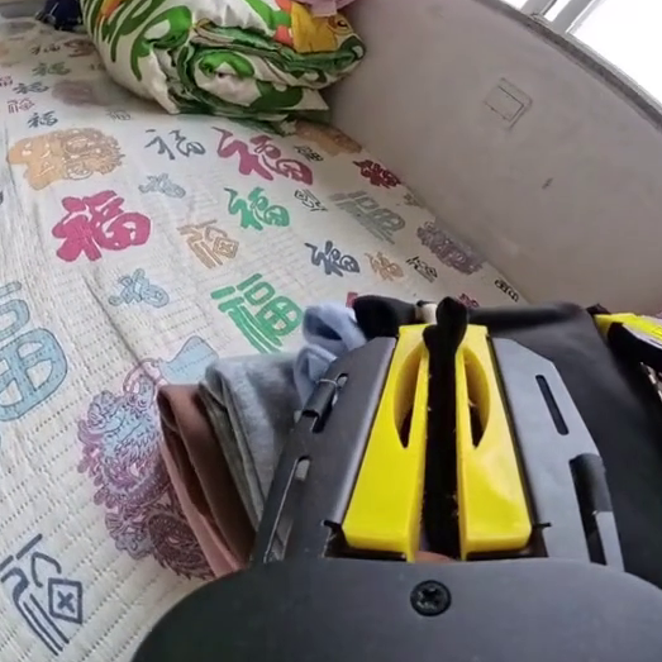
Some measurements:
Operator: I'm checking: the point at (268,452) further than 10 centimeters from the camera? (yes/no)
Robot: yes
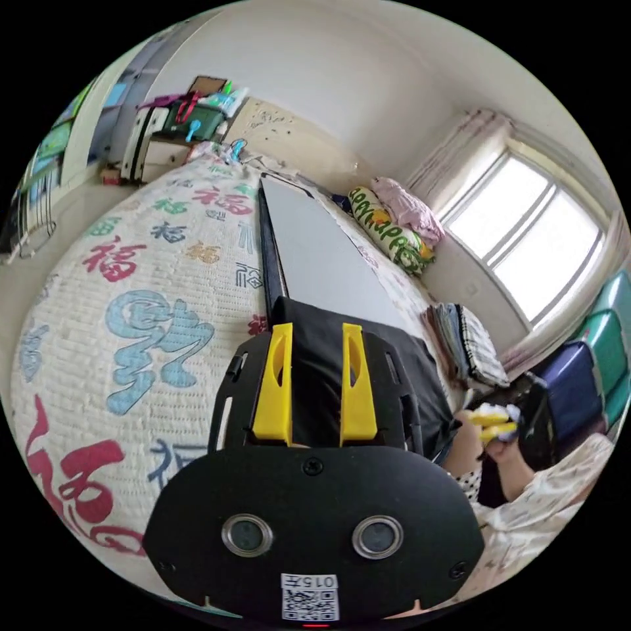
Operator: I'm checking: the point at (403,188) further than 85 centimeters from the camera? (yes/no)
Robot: yes
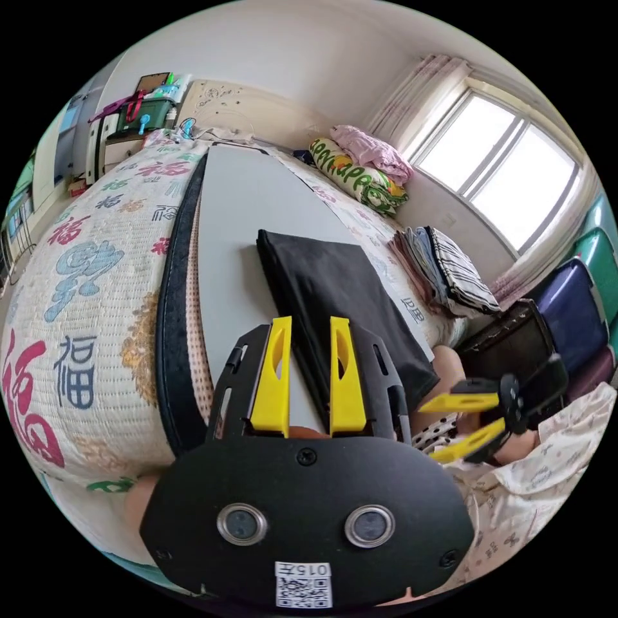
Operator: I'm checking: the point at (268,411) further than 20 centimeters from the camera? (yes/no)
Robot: no
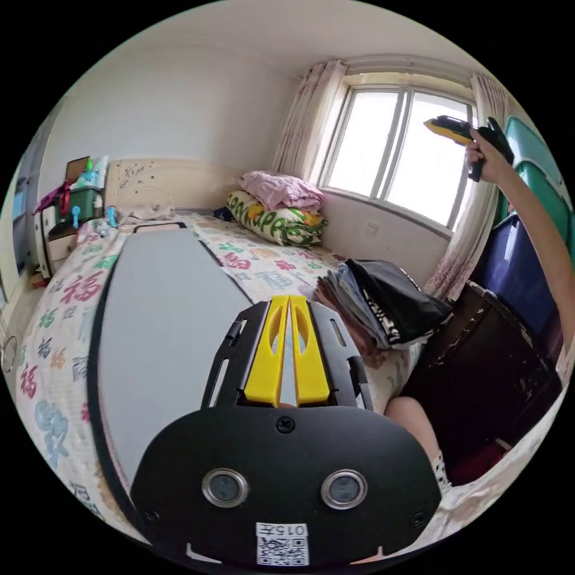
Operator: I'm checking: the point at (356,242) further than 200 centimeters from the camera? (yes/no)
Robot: no
